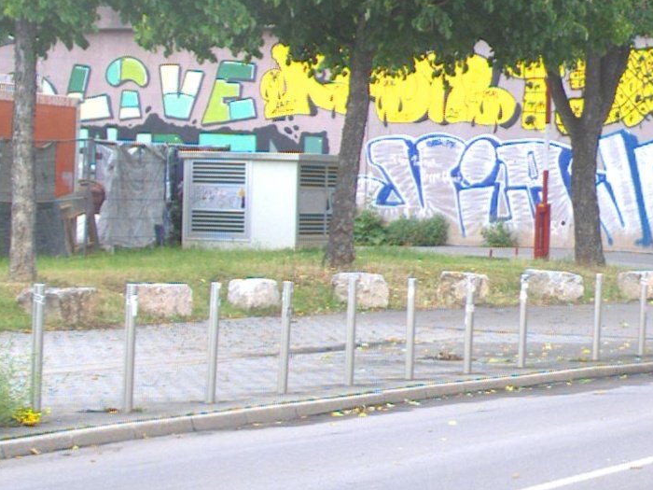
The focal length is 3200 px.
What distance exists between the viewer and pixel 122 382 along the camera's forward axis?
2650 centimetres

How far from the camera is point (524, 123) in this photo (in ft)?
223

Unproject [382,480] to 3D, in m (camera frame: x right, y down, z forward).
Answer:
(0.32, 1.37, 18.73)

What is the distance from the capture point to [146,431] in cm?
2145

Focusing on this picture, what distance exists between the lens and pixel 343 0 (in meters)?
42.5

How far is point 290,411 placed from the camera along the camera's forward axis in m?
23.9

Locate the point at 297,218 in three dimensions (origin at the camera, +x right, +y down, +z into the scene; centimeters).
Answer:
(-48, -42, 5289)

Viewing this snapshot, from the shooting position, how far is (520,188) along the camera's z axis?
223 ft

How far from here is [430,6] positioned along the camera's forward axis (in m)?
42.7

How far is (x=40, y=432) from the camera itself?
67.6 feet

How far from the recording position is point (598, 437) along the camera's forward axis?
23.0 metres

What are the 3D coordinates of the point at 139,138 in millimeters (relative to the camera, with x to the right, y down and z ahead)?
(-3393, -1922, 58399)
